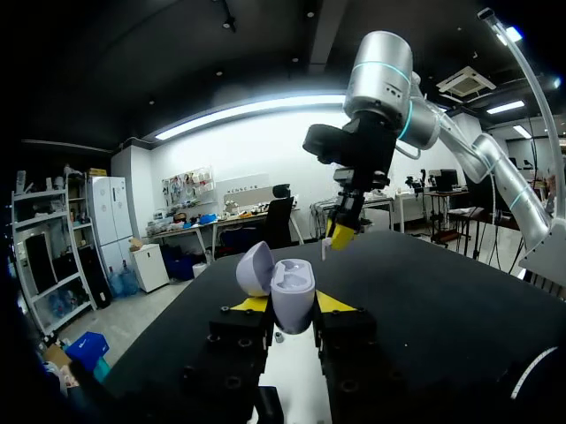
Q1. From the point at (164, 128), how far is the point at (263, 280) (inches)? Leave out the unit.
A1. 151.7

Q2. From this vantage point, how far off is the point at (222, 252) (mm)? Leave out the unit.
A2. 2559

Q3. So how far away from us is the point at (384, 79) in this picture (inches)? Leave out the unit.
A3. 6.7

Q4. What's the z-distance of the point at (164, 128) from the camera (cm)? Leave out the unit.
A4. 250.9

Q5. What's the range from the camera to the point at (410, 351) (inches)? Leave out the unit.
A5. 5.7

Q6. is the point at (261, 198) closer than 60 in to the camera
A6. nope

